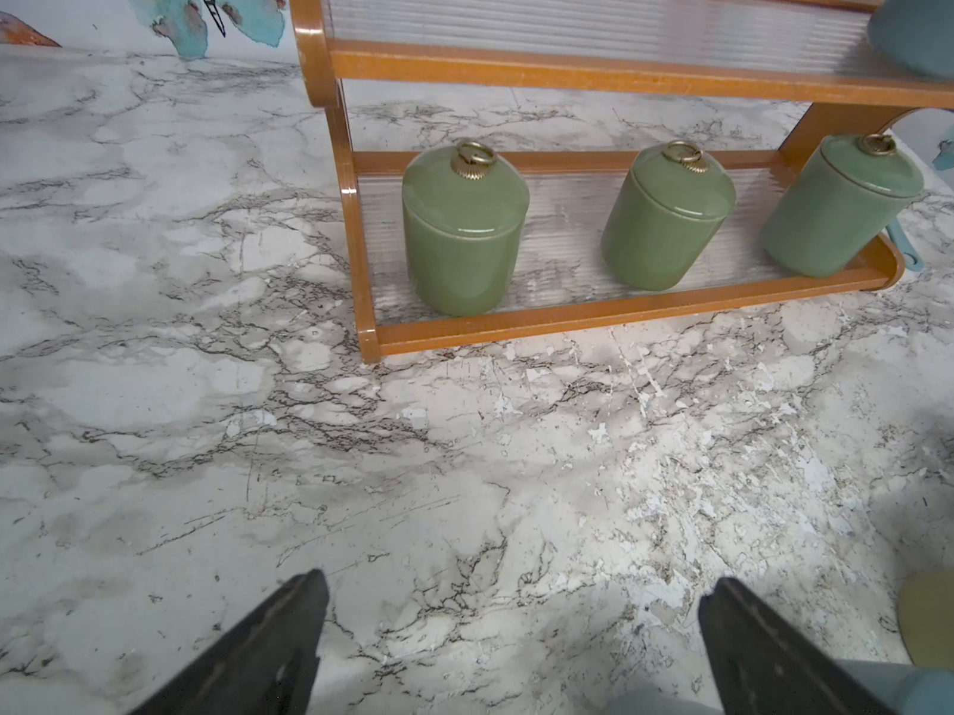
forward gap from the gripper tips along the tool axis to the blue jar located at (936, 36) - 10.1 inches
planar gripper move to the green jar located at (463, 189) - 1.0 inches to the left, then 2.7 inches up
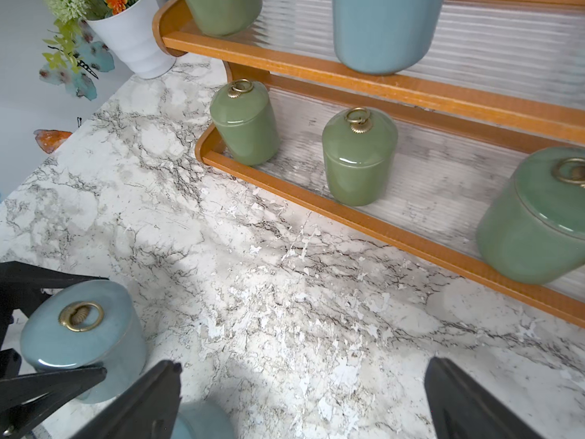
forward gap from the gripper tips along the tool axis to the blue canister located at (82, 330) - 3.8 inches
planar gripper move to the green canister located at (574, 205) - 7.2 inches to the right, then 0.8 inches up
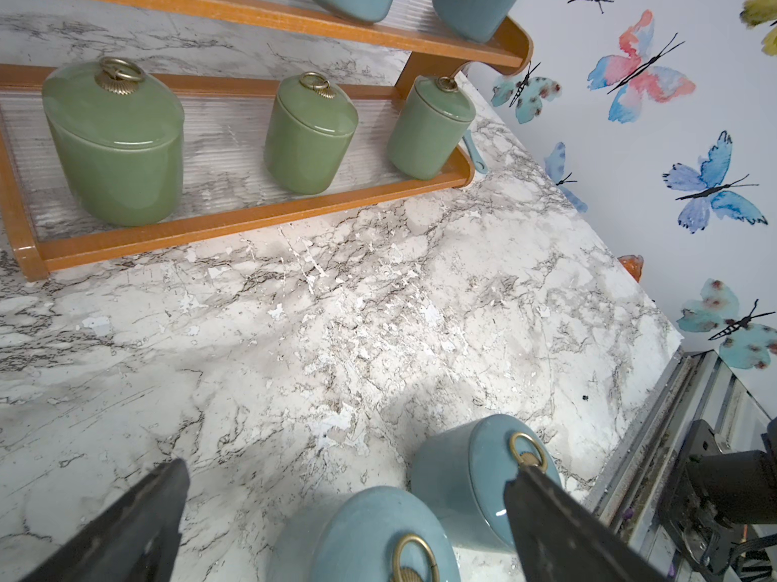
forward gap from the gripper tips along the tool axis to the green canister located at (115, 113) - 6.1 inches
planar gripper move to the green canister located at (115, 113) - 5.2 inches to the left, then 3.2 inches up
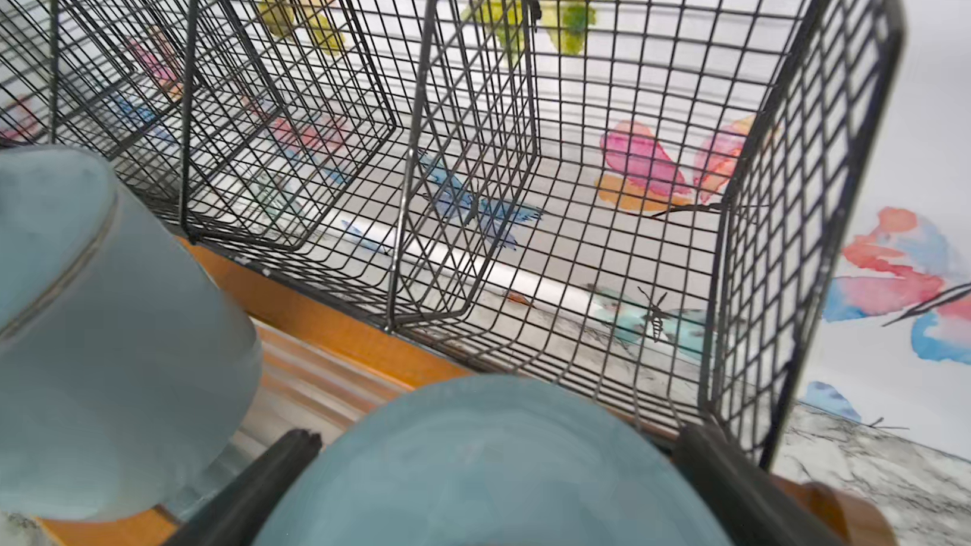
forward gap from the gripper tips along the tool axis to the blue canister located at (89, 356) - 0.5 inches
planar gripper move to the blue canister located at (89, 356) - 4.1 inches to the left, then 0.7 inches up
